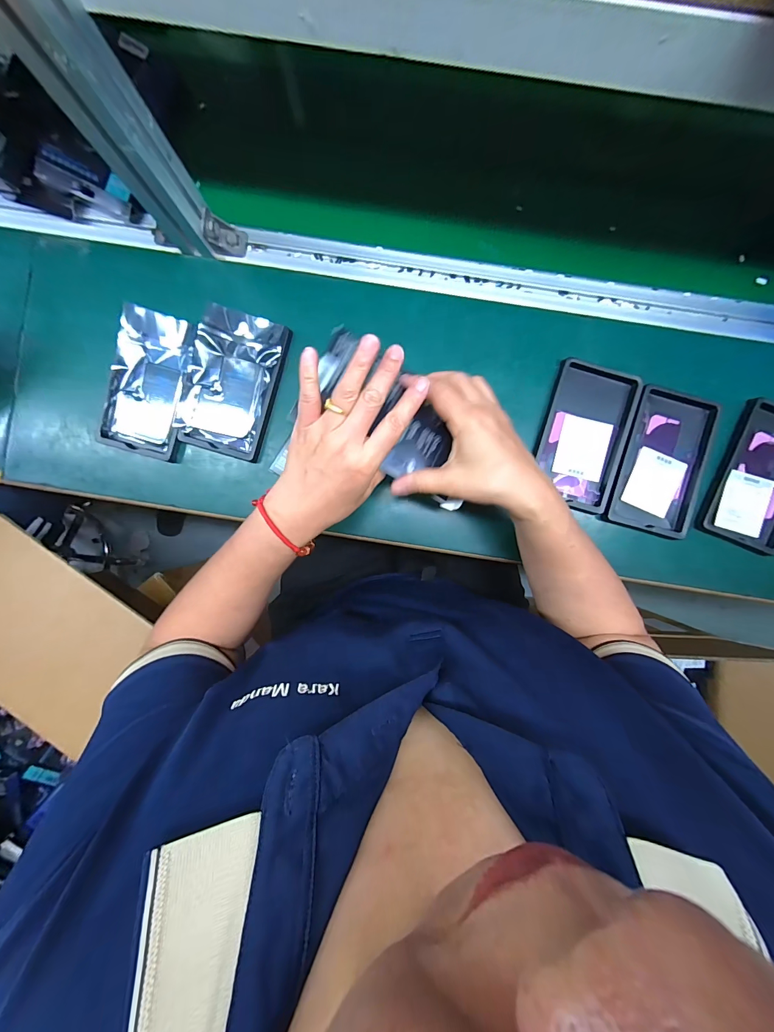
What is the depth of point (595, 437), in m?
0.396
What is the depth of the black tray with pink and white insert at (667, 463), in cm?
40.4
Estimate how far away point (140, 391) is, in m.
0.395
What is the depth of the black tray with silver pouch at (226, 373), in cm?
40.4
